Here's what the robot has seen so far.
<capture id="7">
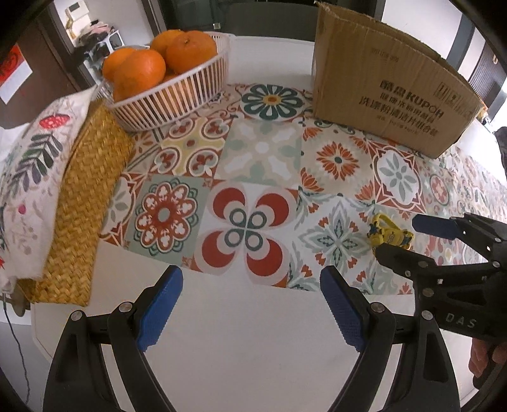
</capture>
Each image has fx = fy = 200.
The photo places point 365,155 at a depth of 21cm.
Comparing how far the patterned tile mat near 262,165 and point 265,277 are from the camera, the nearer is point 265,277.
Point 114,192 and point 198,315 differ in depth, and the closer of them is point 198,315.
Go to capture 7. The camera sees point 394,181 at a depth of 20cm.
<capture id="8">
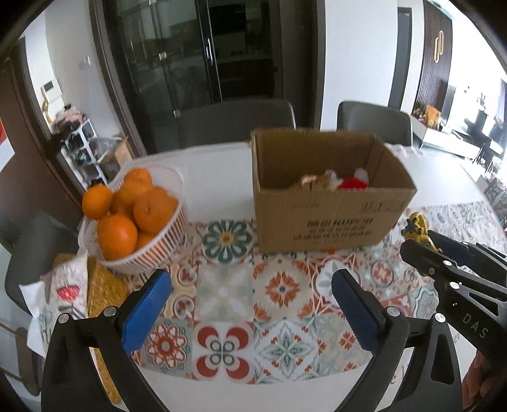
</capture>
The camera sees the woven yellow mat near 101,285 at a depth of 23cm.
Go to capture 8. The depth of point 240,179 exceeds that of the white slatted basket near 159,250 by 16cm.
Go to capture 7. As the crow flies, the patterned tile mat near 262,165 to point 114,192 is 20cm.
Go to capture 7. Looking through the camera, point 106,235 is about 19cm away.
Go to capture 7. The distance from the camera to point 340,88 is 17cm.
